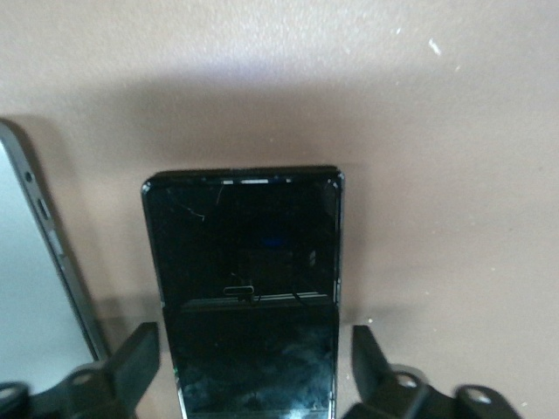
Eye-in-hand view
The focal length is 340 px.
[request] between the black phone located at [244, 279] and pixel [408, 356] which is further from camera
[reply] pixel [408, 356]
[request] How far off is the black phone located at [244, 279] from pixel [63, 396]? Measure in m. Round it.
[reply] approximately 0.06 m
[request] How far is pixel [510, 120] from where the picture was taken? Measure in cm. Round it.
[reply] approximately 12 cm
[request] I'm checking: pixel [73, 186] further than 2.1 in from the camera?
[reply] yes
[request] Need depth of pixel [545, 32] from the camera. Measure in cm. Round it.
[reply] approximately 11 cm
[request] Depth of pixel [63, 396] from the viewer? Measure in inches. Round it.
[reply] approximately 4 in
